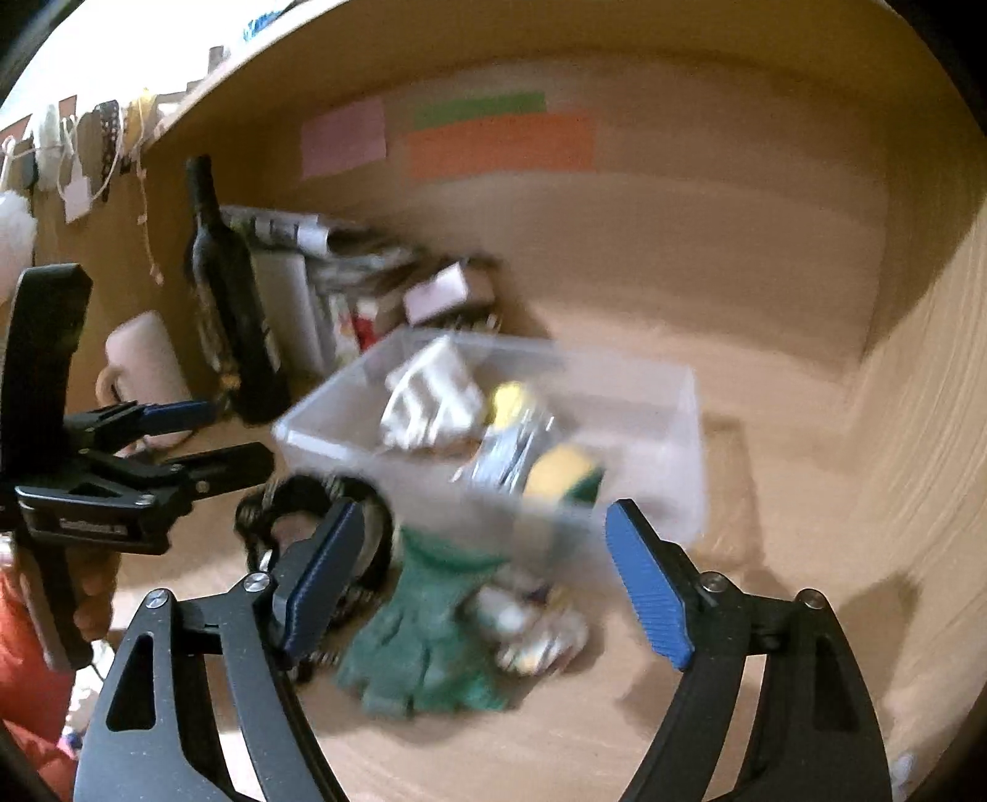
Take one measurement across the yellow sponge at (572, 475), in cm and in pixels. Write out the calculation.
Physical size ≈ 3.7 cm
Opposite edges: (532, 467), (601, 481)
Size in the image = sqrt((601 - 532)^2 + (481 - 467)^2) = 70 px
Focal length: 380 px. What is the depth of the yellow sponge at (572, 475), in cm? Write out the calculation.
Distance = focal length * physical size / size in the image = 380 * 3.7 / 70 = 20.1 cm
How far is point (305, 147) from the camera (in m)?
0.388
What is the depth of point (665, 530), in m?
0.151
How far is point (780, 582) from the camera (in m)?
0.175
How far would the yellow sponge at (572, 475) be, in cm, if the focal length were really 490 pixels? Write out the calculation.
Distance = focal length * physical size / size in the image = 490 * 3.7 / 70 = 25.9 cm
